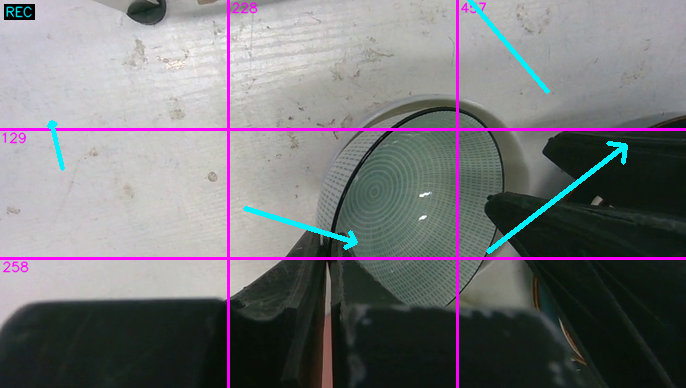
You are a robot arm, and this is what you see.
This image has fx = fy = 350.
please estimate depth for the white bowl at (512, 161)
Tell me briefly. Close to 0.261 metres.
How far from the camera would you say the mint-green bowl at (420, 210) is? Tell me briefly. It's roughly 0.199 metres from the lens.
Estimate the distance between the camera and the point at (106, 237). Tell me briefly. I'd say 0.249 metres.
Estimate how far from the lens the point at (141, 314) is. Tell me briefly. 0.033 metres.
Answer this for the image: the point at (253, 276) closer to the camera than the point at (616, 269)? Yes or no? no
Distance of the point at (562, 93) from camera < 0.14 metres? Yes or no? no
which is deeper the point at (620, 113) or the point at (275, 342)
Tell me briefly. That's the point at (620, 113).
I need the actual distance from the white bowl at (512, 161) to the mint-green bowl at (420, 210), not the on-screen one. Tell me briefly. I'd say 0.107 metres.
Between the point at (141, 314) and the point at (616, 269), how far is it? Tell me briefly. The distance is about 0.130 metres.
